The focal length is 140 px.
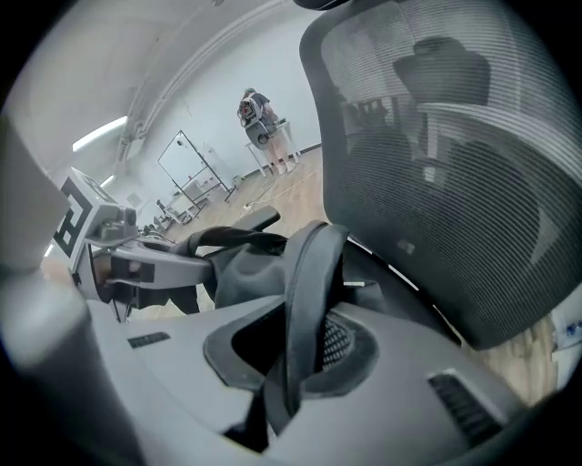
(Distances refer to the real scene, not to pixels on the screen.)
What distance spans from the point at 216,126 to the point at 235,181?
4.482 feet

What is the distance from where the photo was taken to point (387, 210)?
20.0 centimetres

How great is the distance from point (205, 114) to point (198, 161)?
3.767 ft

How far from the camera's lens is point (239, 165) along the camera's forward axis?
3.027 meters

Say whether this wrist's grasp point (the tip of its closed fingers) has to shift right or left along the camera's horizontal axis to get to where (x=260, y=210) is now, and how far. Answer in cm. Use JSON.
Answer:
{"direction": "left", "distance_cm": 9.0}

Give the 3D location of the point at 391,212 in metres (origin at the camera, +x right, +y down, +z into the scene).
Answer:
(0.157, -0.027, 0.195)

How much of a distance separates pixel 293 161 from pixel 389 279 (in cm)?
262.1

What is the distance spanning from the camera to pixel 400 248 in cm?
20.9

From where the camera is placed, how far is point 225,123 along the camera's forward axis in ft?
7.549

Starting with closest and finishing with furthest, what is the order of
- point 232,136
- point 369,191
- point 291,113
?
point 369,191 → point 291,113 → point 232,136

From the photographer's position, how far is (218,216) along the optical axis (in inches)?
93.83

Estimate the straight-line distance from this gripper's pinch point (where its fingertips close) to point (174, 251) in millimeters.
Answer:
130

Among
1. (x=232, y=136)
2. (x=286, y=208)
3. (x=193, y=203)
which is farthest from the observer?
(x=193, y=203)

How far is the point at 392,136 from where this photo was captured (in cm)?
13.9

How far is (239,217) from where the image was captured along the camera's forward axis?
189.1 centimetres

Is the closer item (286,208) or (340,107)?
(340,107)

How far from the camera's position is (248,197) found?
2.263 meters

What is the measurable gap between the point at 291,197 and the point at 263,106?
1544 millimetres

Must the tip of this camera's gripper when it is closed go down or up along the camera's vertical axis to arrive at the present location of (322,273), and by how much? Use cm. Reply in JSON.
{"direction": "up", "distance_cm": 2.5}

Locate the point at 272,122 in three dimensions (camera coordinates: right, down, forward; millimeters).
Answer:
(-358, -1697, 1847)

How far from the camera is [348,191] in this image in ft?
0.867

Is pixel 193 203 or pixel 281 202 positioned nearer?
pixel 281 202

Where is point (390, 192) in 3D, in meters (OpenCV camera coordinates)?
(0.147, -0.056, 0.182)

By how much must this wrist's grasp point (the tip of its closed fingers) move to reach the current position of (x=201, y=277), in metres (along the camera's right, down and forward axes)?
(-0.090, -0.003, 0.015)

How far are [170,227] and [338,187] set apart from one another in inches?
238.36

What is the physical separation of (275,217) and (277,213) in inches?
0.49

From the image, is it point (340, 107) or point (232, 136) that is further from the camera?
point (232, 136)
